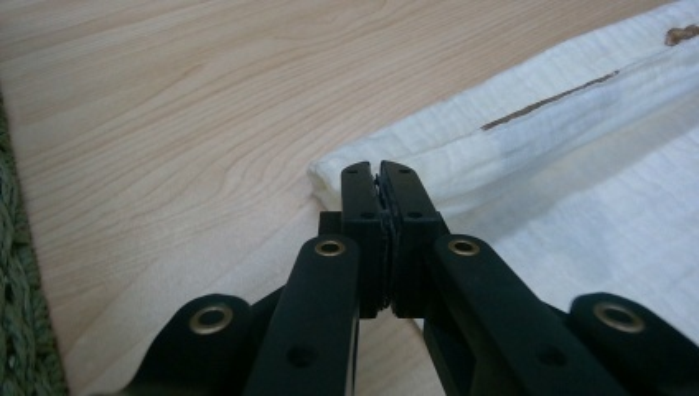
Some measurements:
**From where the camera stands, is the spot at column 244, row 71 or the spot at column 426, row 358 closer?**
The spot at column 426, row 358.

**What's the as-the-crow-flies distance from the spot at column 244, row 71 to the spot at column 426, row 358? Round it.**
16 centimetres.

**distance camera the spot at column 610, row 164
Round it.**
16 centimetres.

